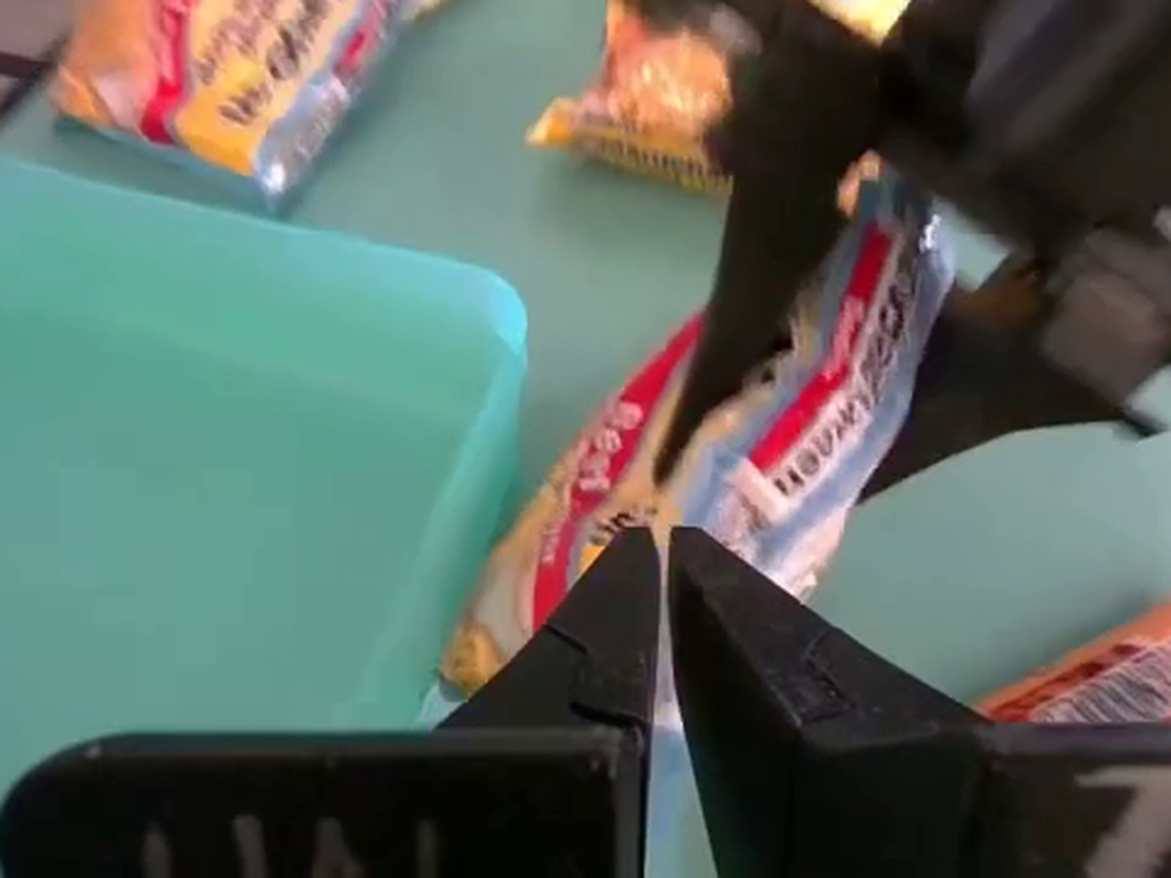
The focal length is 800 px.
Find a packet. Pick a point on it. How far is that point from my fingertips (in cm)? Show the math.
Where the fingertips would meet: at (680, 577), depth: about 10.9 cm
Packet: at (223, 81), depth: about 28.7 cm
Forward = object depth - fingertip depth = 28.7 - 10.9 = 17.8 cm
Right of the fingertips: about -14.9 cm
Down from the fingertips: about -15.0 cm
Total distance = sqrt(forward^2 + right^2 + down^2) = sqrt(17.8^2 + (-14.9)^2 + (-15.0)^2) = 27.6 cm
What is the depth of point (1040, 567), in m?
0.228
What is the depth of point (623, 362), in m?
0.266
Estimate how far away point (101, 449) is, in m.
0.250
